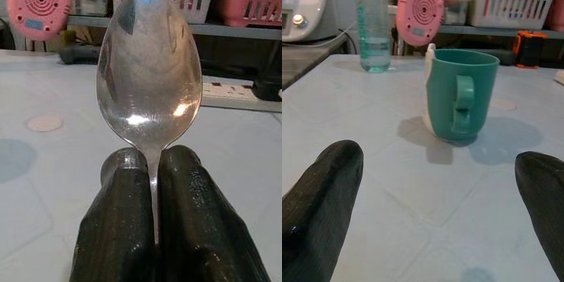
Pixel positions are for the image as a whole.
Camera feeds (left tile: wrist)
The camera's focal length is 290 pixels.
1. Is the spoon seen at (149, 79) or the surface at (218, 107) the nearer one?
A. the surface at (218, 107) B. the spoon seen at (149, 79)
B
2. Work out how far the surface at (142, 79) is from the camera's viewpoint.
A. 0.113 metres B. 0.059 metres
A
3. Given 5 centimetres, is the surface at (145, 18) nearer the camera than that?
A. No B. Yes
A
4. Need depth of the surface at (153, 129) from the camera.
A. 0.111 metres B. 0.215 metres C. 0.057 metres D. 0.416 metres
A
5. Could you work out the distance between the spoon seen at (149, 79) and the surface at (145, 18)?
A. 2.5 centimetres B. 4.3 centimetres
A
